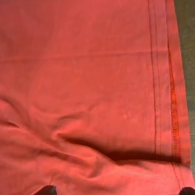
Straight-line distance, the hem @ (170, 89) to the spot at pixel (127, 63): 58 mm.
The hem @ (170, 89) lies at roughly 270 mm from the camera.
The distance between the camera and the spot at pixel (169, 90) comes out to 270 mm.
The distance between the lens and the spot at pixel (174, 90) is 269 mm.
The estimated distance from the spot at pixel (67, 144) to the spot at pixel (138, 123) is 91 mm.
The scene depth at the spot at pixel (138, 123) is 278 mm.
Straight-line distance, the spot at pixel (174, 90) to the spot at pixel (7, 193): 253 mm.
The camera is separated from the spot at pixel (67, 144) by 296 mm.
